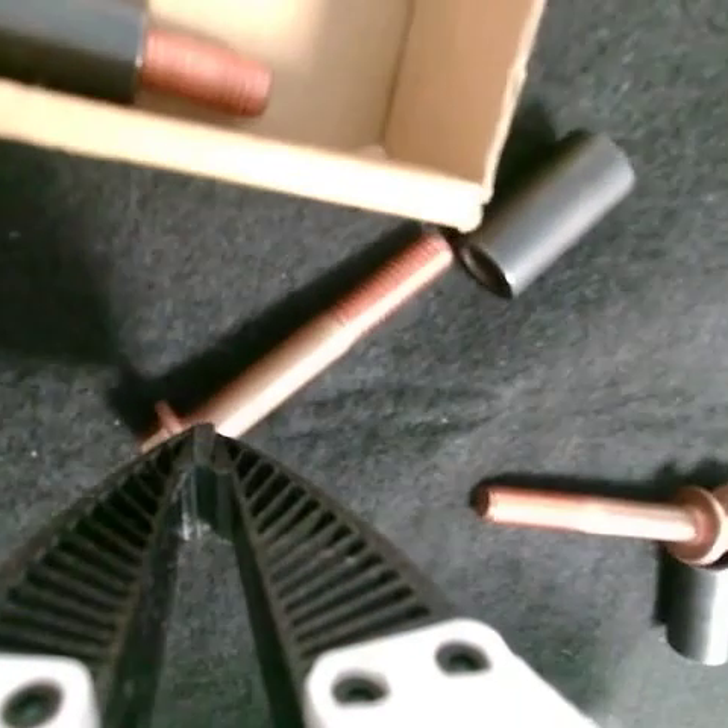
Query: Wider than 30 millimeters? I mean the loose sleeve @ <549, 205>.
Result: no
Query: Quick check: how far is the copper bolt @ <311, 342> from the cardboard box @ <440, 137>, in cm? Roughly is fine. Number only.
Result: 4
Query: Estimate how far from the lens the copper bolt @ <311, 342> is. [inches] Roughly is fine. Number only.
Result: 5
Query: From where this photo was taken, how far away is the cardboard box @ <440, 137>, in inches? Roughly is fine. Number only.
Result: 5
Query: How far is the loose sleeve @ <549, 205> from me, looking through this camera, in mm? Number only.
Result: 130
